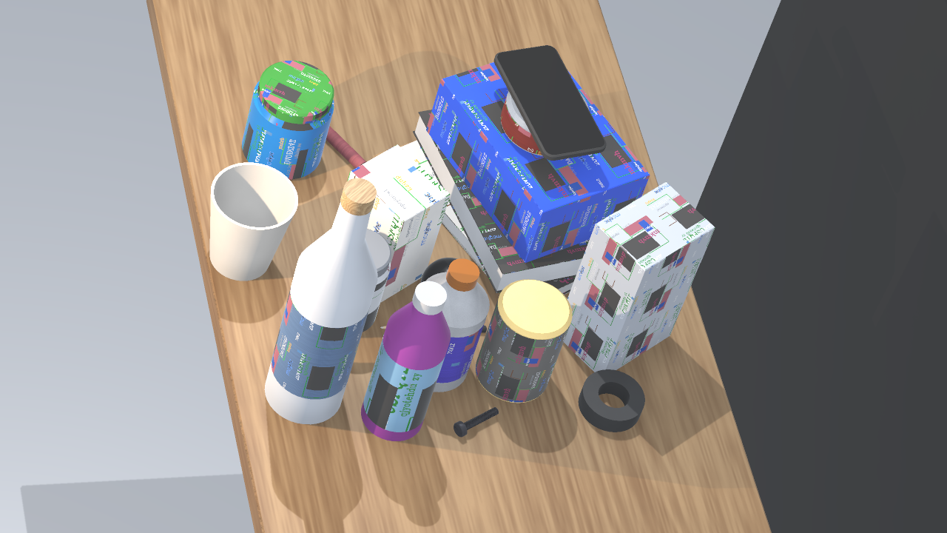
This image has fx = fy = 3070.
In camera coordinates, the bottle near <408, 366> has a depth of 287 centimeters.
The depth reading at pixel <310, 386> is 290 centimeters.
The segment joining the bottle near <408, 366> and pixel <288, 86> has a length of 37 centimeters.
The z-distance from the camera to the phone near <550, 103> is 305 centimeters.
